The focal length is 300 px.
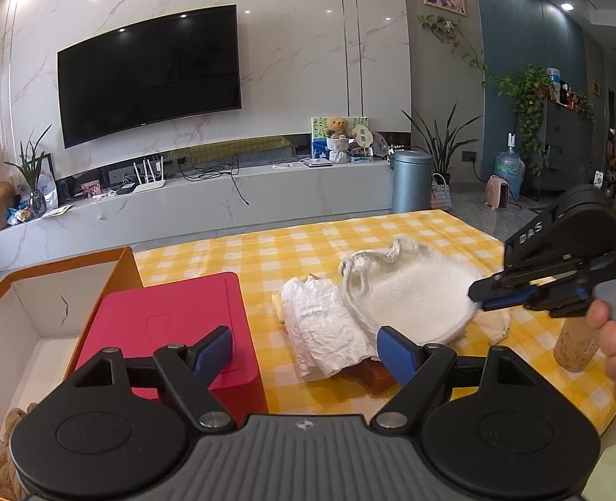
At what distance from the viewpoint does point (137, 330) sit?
16.8 centimetres

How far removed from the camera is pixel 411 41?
166.3 centimetres

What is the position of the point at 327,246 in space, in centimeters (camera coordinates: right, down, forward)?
(3.3, -0.8, 51.2)

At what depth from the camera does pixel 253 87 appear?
1590 mm

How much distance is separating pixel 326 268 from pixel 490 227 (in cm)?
157.9

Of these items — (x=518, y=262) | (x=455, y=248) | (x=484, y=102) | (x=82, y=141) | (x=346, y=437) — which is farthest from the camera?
(x=484, y=102)

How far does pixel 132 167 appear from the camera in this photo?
1.588 metres

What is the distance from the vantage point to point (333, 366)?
22.8 centimetres

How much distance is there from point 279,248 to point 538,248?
0.423 meters

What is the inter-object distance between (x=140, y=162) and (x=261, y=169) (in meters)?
0.760

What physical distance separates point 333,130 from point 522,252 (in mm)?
1751

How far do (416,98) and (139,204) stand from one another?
191.4cm

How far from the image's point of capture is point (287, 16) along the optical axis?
4.675 feet

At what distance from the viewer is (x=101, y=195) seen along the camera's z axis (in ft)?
5.019

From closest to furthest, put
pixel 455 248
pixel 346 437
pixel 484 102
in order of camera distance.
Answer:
pixel 346 437, pixel 455 248, pixel 484 102

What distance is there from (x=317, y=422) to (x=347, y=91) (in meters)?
1.974

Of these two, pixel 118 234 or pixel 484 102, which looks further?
pixel 484 102

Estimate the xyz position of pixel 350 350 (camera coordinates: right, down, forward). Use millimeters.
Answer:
(35, 82, 238)

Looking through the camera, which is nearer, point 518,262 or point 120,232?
point 518,262

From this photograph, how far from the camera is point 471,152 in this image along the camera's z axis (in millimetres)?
2137

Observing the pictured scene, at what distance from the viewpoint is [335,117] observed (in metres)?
1.744

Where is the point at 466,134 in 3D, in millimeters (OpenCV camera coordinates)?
(1261, -928, 2055)

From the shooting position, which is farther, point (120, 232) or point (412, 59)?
point (412, 59)
